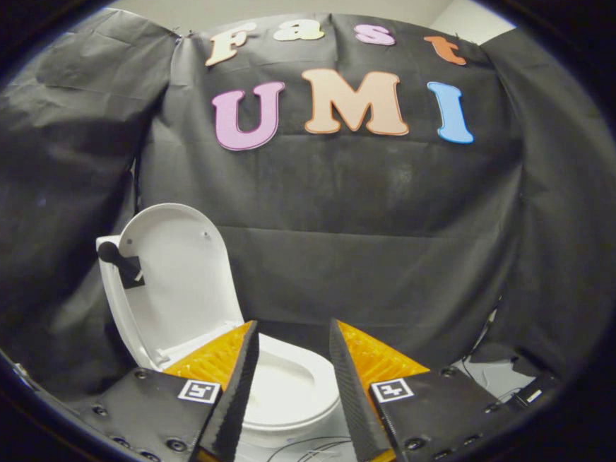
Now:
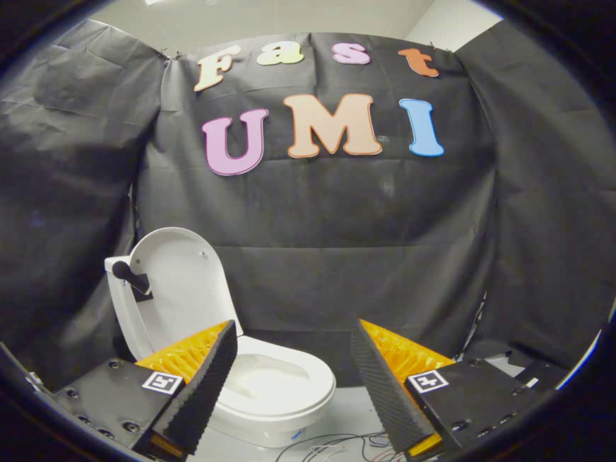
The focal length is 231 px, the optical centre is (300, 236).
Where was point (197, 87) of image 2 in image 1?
[209, 61]
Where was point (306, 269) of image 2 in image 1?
[317, 256]
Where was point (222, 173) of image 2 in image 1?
[231, 148]
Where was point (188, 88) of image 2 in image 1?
[199, 63]
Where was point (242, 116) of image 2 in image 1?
[256, 89]
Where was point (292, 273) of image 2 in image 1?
[302, 259]
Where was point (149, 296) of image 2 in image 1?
[140, 282]
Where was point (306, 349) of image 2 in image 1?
[310, 345]
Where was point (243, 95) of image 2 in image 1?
[257, 68]
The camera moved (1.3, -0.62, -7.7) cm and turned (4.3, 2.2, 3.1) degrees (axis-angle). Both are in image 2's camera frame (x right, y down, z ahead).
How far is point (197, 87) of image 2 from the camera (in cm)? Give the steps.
Match in image 1: (209, 61)
Lens distortion: too large to triangulate
Depth ~ 81.5 cm
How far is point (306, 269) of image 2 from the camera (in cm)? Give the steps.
Match in image 1: (317, 256)
Lens distortion: small
Without the rotation = (317, 256) rotated by (-4.3, -2.2, -3.1) degrees = (310, 273)
Parallax in x = 310 - 306 = 4 px, too small to triangulate
Depth ~ 81.0 cm
